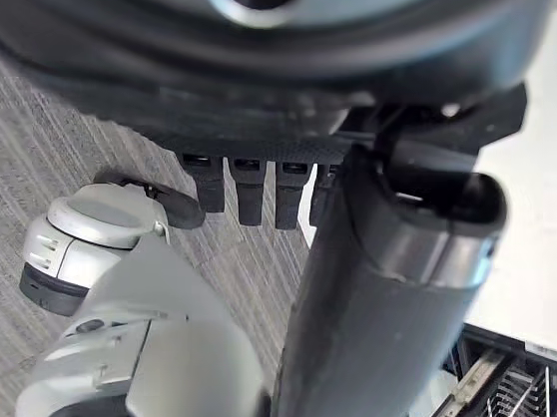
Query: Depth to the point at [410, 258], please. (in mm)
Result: About 44 mm from the camera.
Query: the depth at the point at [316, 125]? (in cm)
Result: Depth: 6.1 cm.
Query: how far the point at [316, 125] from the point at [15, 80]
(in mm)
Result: approx 656 mm
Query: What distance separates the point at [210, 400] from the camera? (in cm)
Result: 11.0 cm from the camera.
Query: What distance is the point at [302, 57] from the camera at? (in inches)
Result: I'd say 1.8 in.
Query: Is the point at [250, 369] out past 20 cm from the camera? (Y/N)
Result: N.
